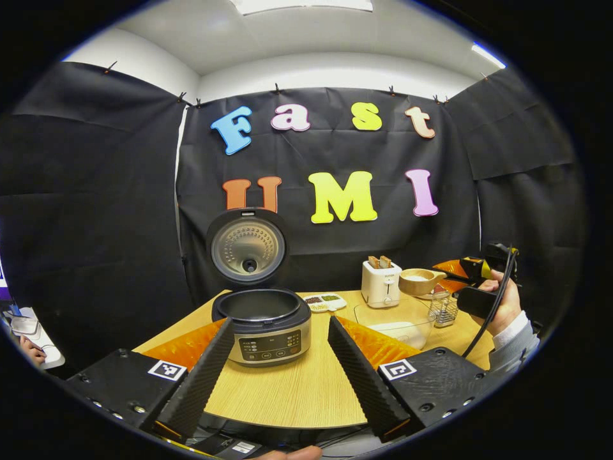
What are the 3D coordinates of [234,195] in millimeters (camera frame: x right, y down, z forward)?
(-373, -209, 1007)

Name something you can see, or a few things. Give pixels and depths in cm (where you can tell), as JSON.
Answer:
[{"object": "spoon", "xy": [416, 281]}, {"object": "divided dish", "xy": [325, 300], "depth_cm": 75.3}, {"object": "rice cooker", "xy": [269, 326], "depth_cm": 34.9}, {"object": "toaster", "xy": [381, 284], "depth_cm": 63.7}, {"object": "bench", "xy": [288, 396]}]

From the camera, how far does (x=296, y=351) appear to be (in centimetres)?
36.6

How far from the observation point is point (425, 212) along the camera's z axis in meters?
0.918

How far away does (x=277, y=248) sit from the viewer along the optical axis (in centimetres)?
54.8

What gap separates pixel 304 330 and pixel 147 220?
93.2cm

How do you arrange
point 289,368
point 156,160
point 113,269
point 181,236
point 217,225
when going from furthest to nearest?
point 181,236 > point 156,160 > point 113,269 > point 217,225 > point 289,368

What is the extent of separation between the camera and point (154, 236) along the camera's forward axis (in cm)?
82.6

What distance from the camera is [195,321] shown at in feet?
1.767

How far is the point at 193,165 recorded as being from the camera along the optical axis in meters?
0.989

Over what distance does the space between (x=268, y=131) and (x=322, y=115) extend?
0.327m

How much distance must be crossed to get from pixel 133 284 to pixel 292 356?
0.845 m

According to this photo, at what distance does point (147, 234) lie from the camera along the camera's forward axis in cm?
78.4

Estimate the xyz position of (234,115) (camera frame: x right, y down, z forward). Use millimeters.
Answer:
(-413, -790, 995)

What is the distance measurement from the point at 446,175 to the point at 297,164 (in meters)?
0.817

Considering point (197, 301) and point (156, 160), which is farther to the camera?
point (197, 301)

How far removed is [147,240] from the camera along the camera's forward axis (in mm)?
782

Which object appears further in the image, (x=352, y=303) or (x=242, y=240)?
(x=352, y=303)
